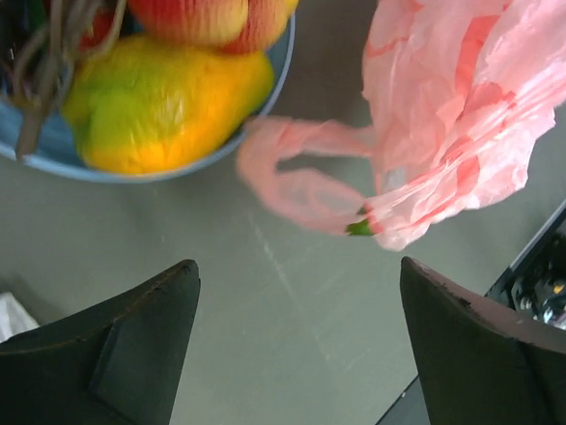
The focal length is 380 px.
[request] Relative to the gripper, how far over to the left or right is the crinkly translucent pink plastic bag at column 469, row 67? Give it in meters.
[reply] right by 0.065 m
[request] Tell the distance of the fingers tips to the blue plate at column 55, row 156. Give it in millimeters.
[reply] about 126 mm
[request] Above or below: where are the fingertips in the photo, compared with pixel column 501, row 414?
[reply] above
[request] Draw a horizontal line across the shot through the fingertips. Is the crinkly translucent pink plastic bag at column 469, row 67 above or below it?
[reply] above
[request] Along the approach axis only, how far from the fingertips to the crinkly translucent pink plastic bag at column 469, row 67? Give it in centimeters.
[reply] about 5.6 cm
